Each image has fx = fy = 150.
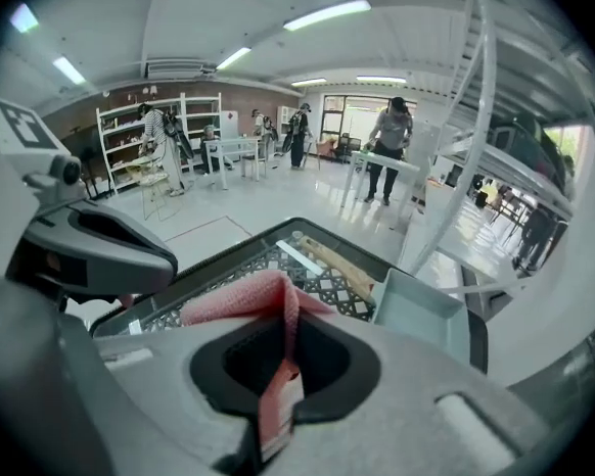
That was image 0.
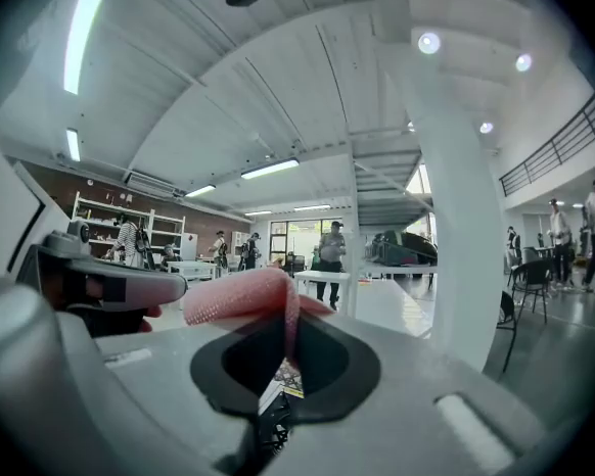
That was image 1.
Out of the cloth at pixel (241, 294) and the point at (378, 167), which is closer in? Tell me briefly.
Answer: the cloth at pixel (241, 294)
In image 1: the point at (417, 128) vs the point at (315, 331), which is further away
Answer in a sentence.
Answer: The point at (417, 128) is the more distant one.
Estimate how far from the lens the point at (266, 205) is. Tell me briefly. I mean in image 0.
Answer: Close to 6.5 feet.
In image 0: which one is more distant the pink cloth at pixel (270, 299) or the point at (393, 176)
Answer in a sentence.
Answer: That's the point at (393, 176).
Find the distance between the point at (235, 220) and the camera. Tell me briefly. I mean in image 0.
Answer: Roughly 5.4 feet.
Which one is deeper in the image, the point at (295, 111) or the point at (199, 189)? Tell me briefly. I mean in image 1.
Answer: the point at (199, 189)
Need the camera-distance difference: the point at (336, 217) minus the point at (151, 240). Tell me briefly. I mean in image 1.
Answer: by 7.5 feet
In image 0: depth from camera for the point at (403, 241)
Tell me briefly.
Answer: Roughly 5.2 feet.
